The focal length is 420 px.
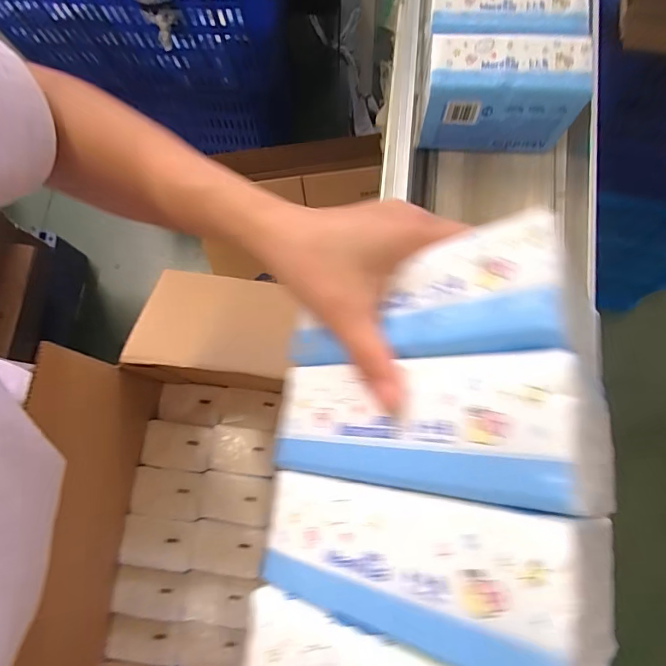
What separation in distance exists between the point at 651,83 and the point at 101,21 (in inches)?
39.87

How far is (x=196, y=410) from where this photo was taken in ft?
1.898

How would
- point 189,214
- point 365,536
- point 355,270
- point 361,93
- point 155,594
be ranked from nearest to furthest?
point 365,536
point 355,270
point 189,214
point 155,594
point 361,93

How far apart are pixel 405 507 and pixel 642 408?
1.547 metres

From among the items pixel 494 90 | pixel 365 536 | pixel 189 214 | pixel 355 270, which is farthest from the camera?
pixel 494 90

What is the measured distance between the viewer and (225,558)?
0.511 meters

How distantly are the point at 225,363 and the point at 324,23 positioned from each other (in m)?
1.399

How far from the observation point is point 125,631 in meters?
0.513

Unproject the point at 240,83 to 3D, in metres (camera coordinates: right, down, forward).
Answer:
(-0.228, -0.612, 1.039)

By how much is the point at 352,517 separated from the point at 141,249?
1.367m

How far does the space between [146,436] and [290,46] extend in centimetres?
138.5

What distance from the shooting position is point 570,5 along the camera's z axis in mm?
372

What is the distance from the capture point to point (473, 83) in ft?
1.198

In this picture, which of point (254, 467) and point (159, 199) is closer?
point (159, 199)

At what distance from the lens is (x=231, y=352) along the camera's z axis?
0.470m

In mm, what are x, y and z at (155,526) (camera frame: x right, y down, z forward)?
(-219, 238, 520)

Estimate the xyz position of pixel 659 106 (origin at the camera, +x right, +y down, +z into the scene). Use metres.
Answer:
(0.487, -0.338, 0.630)

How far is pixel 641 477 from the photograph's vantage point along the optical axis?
1.326 meters

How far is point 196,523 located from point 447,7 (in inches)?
23.95

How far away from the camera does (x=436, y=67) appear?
37.0 centimetres

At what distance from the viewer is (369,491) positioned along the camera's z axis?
0.627ft

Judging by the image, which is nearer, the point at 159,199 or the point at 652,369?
the point at 159,199

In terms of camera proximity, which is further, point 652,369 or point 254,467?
point 652,369
